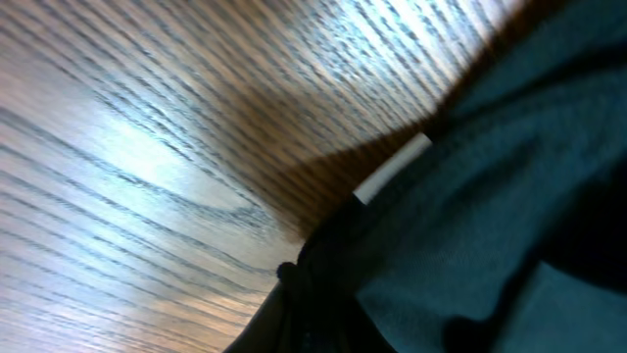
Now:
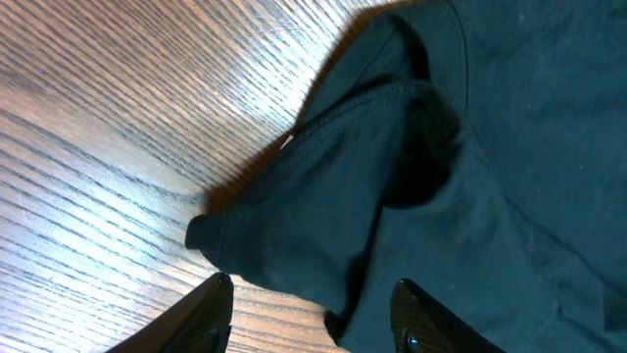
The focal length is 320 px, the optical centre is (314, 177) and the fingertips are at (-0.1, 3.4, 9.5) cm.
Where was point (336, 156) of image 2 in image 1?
[509, 183]
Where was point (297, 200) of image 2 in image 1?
[421, 250]
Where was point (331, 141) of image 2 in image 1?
[503, 153]
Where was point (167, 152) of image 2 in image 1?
[190, 141]
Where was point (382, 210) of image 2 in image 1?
[538, 265]
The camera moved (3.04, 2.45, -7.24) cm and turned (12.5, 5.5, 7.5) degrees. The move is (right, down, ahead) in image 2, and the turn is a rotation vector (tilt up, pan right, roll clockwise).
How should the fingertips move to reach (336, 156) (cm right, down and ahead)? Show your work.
Match in image 1: (509, 183)
Lens distortion: small
With the camera's turn undone = (509, 183) rotated by (-12.5, -5.5, -7.5) degrees = (476, 229)
Parallax in x = 476 - 336 = 140 px
Pixels from centre = 476 - 314 = 162 px
Depth = (focal length * move right - pixels from centre * move ahead) / parallax = (320 * 3.04 - 162 * (-7.24)) / 140 = (972.8 - (-1172.88)) / 140 = 2145.68 / 140 = 15.3 cm
Right of the camera = (x - centre x) * depth / focal length = (336 - 314) * 15.3 / 320 = 1.1 cm
Down from the camera = (y - centre y) * depth / focal length = (156 - 177) * 15.3 / 320 = -1.0 cm
Offset = (right, down, depth) - fingertips = (1.1, -1.0, 15.3) - (-0.1, 3.4, 9.5) = (1.2, -4.4, 5.8) cm
Between the fingers? no
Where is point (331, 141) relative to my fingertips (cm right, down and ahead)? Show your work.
Match in image 1: (503, 153)
Lens distortion: small
With the camera's turn undone = (503, 153) rotated by (-12.5, -5.5, -7.5) degrees = (464, 201)
Parallax in x = 464 - 331 = 133 px
Pixels from centre = 464 - 314 = 150 px
Depth = (focal length * move right - pixels from centre * move ahead) / parallax = (320 * 3.04 - 150 * (-7.24)) / 133 = (972.8 - (-1086)) / 133 = 2058.8 / 133 = 15.5 cm
Right of the camera = (x - centre x) * depth / focal length = (331 - 314) * 15.5 / 320 = 0.8 cm
Down from the camera = (y - centre y) * depth / focal length = (141 - 177) * 15.5 / 320 = -1.7 cm
Offset = (right, down, depth) - fingertips = (0.8, -1.7, 15.5) - (-0.1, 3.4, 9.5) = (0.9, -5.1, 6.0) cm
Between the fingers? no
